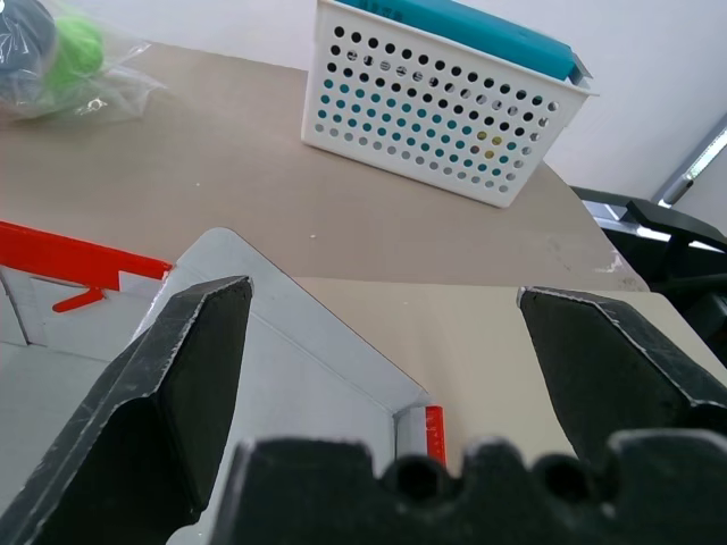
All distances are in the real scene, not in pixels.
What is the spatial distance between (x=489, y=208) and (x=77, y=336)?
0.372 m

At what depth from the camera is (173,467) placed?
0.063 meters

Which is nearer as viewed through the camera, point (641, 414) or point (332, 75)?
point (641, 414)

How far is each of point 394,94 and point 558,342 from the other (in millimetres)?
332

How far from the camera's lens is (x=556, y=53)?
15.12 inches

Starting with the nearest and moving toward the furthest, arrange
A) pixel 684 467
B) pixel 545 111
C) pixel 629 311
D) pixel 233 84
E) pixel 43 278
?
pixel 684 467, pixel 629 311, pixel 43 278, pixel 545 111, pixel 233 84

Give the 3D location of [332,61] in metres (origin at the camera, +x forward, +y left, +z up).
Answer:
(0.362, 0.022, 0.169)

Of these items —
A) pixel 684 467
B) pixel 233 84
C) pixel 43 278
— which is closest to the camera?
pixel 684 467

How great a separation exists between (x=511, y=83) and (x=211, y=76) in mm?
325

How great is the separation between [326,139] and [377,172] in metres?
0.060

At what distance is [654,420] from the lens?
0.062 metres

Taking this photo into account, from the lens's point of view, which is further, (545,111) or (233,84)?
(233,84)

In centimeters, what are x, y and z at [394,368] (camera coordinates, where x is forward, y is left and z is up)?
(21.8, -1.7, -4.8)

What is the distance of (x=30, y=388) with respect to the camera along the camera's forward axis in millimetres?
193

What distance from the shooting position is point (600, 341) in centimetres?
7.3

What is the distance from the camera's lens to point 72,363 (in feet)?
0.676

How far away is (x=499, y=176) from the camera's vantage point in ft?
1.367

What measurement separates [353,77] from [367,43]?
2.9 cm

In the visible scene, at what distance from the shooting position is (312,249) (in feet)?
1.107

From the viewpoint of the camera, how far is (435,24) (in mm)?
381

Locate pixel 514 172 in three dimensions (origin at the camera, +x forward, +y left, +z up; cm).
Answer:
(40.8, -14.0, 8.9)

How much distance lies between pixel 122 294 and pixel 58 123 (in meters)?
0.251

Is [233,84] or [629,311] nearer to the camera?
[629,311]
